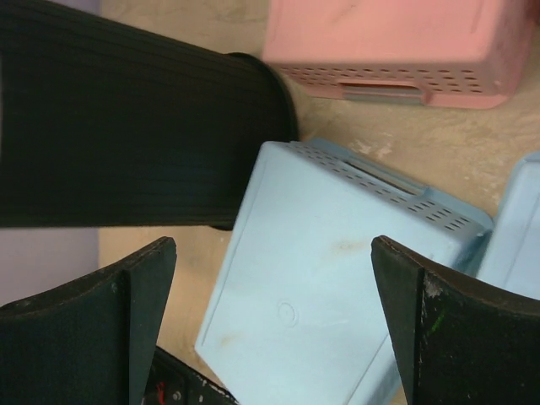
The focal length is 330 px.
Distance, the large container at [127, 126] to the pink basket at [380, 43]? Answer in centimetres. 19.9 centimetres
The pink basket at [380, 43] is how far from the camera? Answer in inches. 9.5 inches
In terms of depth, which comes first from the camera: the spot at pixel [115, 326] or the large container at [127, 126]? The spot at pixel [115, 326]
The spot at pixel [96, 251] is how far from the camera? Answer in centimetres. 77.3 centimetres
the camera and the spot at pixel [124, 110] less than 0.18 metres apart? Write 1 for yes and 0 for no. 0
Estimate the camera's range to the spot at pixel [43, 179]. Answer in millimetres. 226 millimetres
